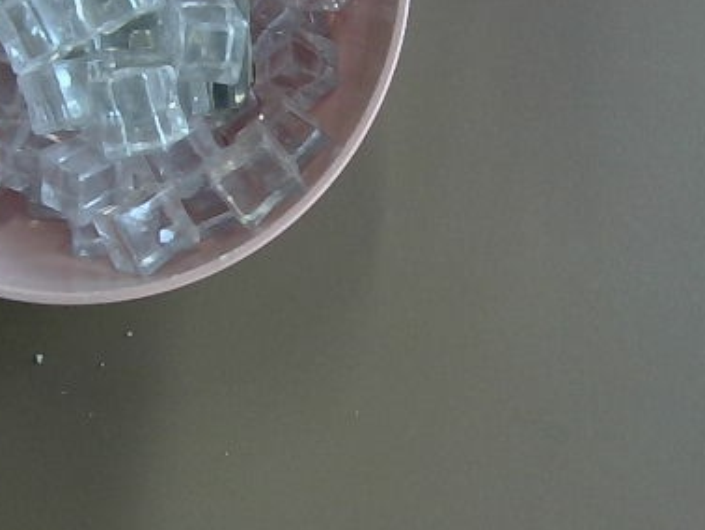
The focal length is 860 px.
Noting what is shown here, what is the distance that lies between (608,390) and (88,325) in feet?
0.698

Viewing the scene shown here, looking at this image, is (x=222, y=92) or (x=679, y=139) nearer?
(x=222, y=92)

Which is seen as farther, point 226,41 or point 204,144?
point 204,144

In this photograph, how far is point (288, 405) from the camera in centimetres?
35.2

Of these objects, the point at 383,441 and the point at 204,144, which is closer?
the point at 204,144

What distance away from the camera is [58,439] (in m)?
0.347

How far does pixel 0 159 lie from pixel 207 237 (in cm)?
7.8

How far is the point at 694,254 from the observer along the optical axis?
0.359 m

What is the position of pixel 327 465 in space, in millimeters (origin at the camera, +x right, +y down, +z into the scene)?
(-10, 81, 353)

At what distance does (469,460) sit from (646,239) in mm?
115

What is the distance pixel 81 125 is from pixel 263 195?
0.061 meters

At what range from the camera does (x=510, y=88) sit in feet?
1.157

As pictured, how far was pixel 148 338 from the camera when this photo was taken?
348 millimetres

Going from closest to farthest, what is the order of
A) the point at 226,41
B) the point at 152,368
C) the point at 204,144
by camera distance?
the point at 226,41, the point at 204,144, the point at 152,368

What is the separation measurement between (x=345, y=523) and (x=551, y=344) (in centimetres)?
11.0

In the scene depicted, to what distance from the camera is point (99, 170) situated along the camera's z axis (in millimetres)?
265

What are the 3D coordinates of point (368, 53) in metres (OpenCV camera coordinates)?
(0.005, -0.069, 0.279)

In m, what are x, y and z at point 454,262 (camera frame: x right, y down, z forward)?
(0.041, -0.001, 0.354)

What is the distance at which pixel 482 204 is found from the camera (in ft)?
1.160

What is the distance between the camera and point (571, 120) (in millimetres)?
354

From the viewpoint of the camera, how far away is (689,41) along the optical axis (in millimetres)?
356

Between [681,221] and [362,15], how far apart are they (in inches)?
6.32

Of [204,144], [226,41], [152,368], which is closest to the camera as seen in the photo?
[226,41]
